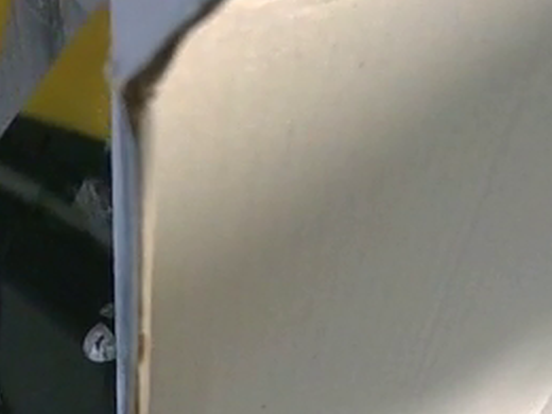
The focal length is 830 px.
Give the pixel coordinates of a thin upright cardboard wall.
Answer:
(398, 143)

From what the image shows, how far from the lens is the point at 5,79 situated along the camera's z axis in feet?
1.815

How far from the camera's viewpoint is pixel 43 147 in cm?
34.7

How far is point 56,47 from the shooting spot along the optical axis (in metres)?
0.478

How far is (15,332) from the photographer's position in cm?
54.6
